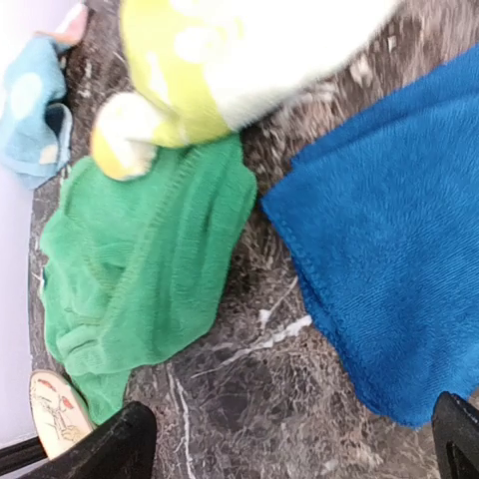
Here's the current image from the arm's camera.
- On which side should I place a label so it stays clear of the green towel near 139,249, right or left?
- right
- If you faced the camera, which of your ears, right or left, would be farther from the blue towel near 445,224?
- right
